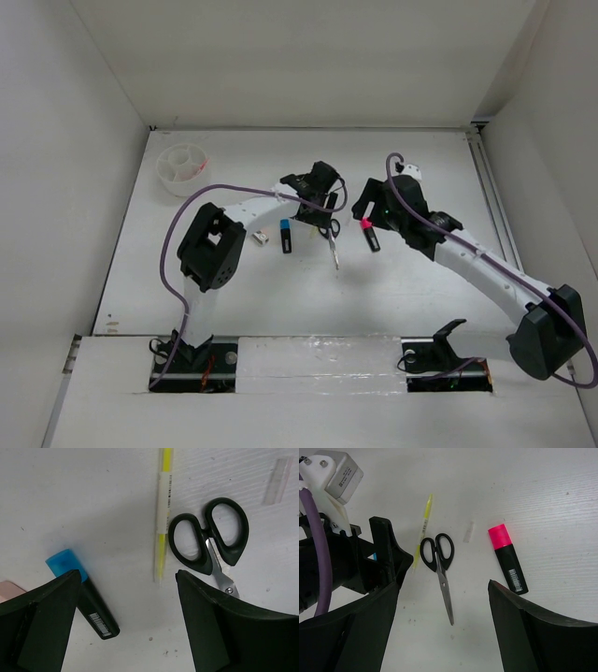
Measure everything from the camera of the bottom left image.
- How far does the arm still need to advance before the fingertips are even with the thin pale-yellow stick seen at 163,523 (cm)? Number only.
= 4.1
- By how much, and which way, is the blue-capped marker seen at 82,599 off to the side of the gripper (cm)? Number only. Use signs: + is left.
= +4.5
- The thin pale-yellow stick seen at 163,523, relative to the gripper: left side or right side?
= right
